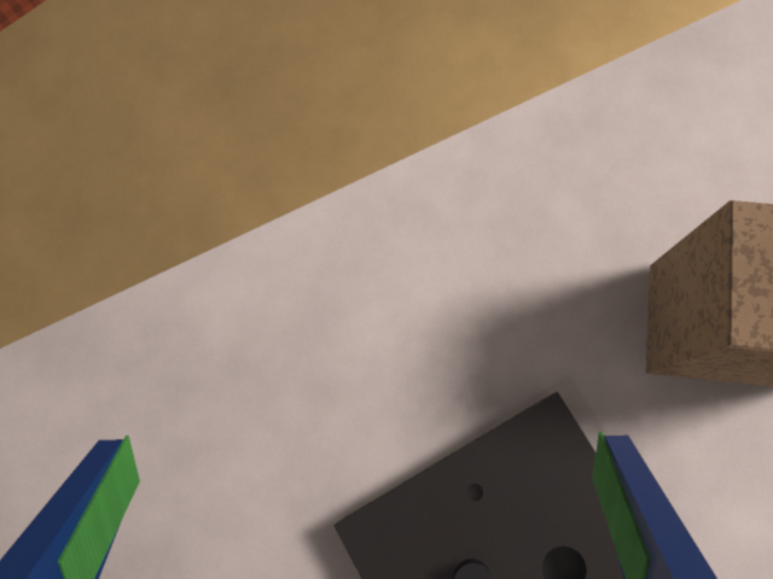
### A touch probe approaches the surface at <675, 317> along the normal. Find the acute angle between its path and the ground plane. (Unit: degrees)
0

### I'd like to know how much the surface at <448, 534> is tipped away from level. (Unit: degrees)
0

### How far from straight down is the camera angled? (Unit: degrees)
13

